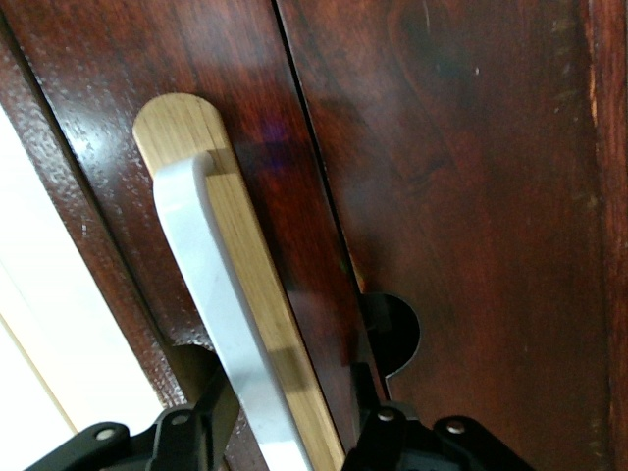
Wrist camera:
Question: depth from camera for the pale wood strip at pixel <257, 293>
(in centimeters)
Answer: 14.2

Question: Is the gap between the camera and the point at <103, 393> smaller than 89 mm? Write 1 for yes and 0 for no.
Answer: 0

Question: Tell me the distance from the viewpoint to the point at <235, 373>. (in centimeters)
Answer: 12.2

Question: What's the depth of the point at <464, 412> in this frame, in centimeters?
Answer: 17.4

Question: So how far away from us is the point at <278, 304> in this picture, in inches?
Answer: 5.6

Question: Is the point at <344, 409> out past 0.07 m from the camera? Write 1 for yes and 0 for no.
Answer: 1

